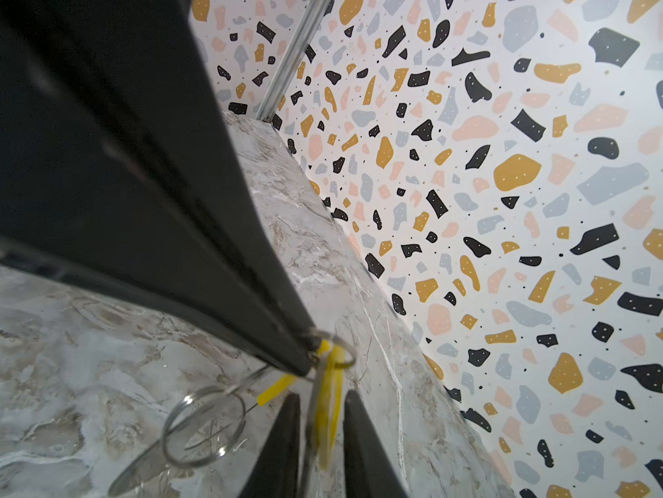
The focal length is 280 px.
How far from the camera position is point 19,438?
20.5cm

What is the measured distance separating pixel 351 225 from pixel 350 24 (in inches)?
17.39

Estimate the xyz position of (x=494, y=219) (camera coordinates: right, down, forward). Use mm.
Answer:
(297, -50, 520)

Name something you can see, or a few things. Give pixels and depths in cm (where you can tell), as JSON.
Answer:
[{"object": "yellow-tagged key", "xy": [329, 424], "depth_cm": 8.5}, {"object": "keyring", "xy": [339, 362]}, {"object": "small silvery ring", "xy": [206, 426]}]

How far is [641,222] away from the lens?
1.356 ft

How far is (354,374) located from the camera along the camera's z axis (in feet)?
1.462

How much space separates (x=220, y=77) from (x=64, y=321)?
0.640m

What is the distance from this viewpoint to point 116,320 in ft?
0.942

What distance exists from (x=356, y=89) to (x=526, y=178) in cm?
40.4

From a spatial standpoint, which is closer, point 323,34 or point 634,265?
point 634,265

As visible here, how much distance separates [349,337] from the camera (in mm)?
484

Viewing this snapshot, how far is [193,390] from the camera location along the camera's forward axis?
29.4cm

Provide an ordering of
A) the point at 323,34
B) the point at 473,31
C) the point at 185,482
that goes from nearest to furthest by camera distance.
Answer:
the point at 185,482
the point at 473,31
the point at 323,34

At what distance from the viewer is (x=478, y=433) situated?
1.850 feet

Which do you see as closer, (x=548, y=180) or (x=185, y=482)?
(x=185, y=482)

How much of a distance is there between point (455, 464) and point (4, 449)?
548 mm

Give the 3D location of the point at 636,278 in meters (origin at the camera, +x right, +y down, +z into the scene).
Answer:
(0.441, 0.040, 0.421)

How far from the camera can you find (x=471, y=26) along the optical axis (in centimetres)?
51.1
